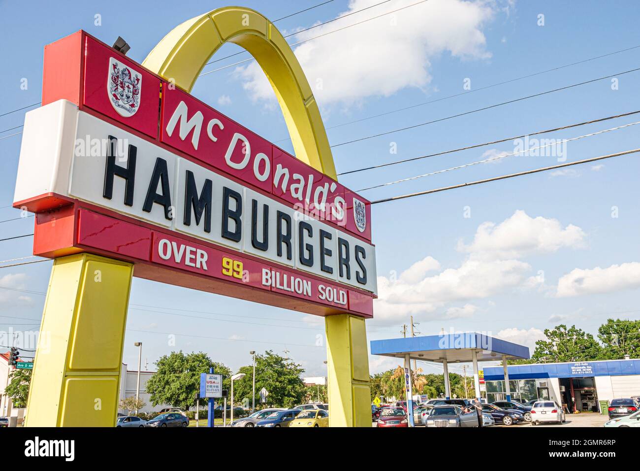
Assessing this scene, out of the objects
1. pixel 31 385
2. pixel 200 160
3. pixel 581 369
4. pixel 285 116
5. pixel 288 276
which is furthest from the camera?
pixel 581 369

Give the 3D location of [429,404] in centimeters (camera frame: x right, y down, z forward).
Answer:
(704, 1087, 3219)

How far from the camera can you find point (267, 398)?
61.1 meters

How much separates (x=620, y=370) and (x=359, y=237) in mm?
46548

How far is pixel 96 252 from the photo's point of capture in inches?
253

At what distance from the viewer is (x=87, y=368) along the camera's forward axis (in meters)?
6.09

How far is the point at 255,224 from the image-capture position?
9406 millimetres

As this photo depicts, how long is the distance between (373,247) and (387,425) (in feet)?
55.6

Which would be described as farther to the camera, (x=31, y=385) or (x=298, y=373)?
(x=298, y=373)

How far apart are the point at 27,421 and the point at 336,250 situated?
7.32 meters

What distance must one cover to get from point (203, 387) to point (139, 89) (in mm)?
18228

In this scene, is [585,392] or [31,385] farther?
[585,392]

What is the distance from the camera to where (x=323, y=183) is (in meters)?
11.9

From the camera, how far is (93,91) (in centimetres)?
677

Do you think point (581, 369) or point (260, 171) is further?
point (581, 369)

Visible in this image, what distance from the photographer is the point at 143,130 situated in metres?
7.48

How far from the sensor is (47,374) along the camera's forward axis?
5.92 metres

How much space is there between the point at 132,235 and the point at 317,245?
16.1 feet

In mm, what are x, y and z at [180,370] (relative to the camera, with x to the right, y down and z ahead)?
(-16788, 16313, 60469)

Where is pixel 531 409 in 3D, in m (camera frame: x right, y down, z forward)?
(14.07, 11.55, 33.34)

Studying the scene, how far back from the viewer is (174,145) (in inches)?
315

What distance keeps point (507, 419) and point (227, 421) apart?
86.6 ft

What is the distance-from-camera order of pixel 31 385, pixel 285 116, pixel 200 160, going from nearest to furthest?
pixel 31 385 → pixel 200 160 → pixel 285 116
